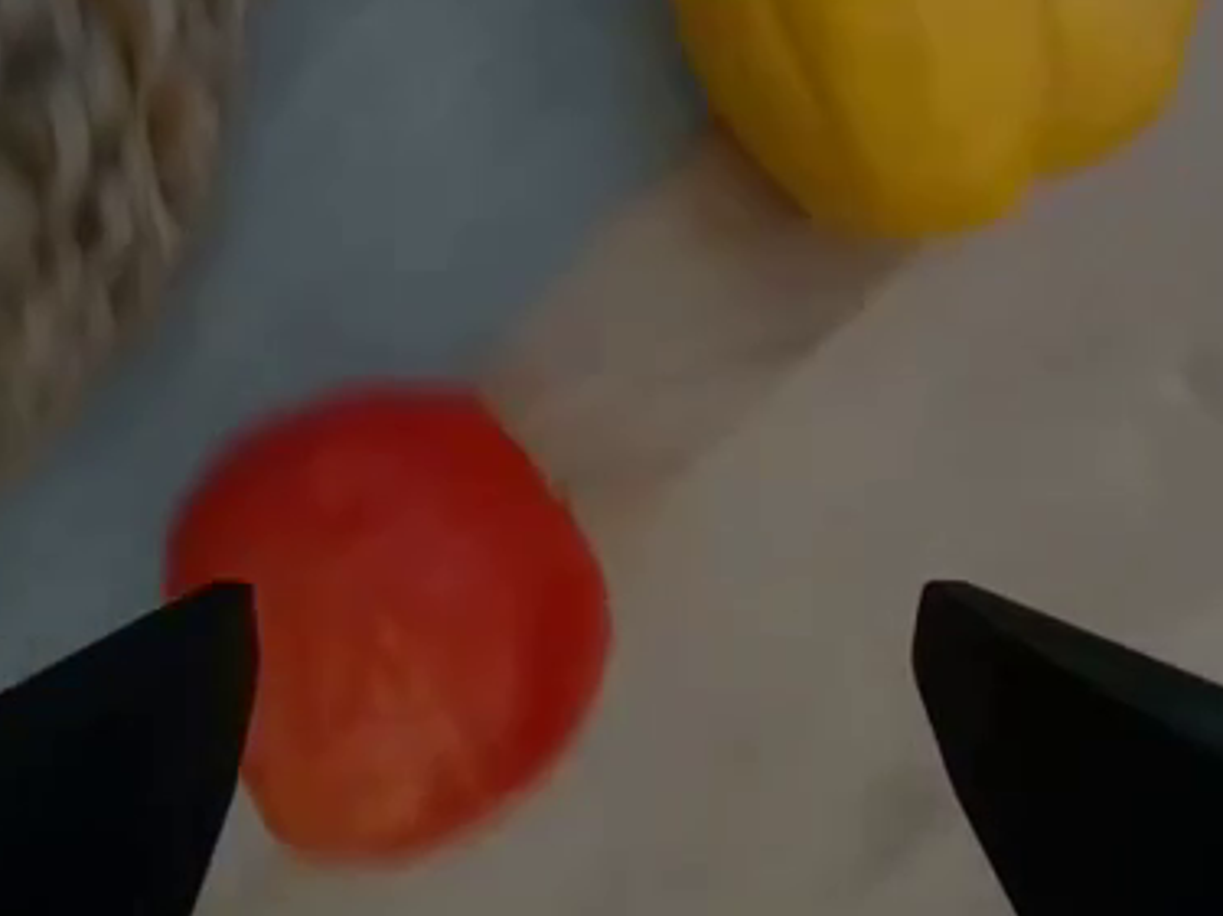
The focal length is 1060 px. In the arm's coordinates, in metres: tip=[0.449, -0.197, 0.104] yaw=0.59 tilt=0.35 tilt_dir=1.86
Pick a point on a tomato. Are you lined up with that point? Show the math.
Tomato: pixel (392, 620)
Spot straight below the gripper: (542, 574)
Gap right in the picture ≈ -0.022 m
Gap up in the picture ≈ -0.006 m
Picture right, in the arm's axes = (cos(yaw), sin(yaw)) = (cos(0.59), sin(0.59)) = (0.831, 0.556)
Picture up, in the arm's axes = (-sin(yaw), cos(yaw)) = (-0.556, 0.831)
Move = gap right × picture right + gap up × picture up = -0.022 × (0.831, 0.556) + (-0.006) × (-0.556, 0.831) = (-0.015, -0.017) m
New position = tip + move = (0.449, -0.197) + (-0.015, -0.017) = (0.434, -0.214) m
Length of the move = √((-0.015)² + (-0.017)²) = 0.023 m
Lined up (within 0.02 m)? 0.023 ≥ 0.02, so no
